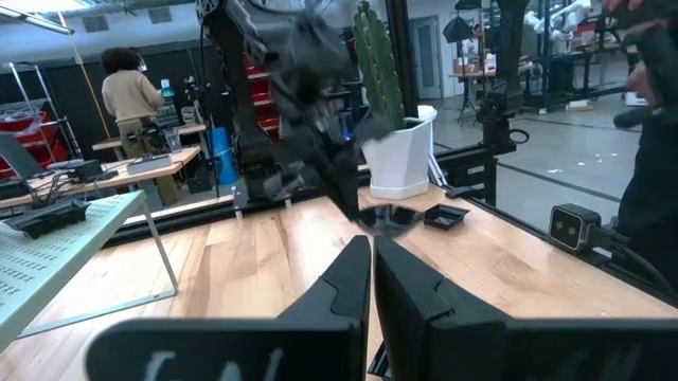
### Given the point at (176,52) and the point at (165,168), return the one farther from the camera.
the point at (176,52)

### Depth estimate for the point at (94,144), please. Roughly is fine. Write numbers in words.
three hundred sixty-four centimetres

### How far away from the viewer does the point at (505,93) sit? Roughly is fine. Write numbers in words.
seventy-one centimetres

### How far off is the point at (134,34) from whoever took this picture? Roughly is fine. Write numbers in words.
three hundred sixty-two centimetres

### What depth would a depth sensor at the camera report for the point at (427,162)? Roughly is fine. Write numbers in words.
sixty-eight centimetres

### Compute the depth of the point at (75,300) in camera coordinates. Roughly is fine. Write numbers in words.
fifty centimetres

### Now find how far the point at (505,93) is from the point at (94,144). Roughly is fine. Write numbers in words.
four hundred nineteen centimetres

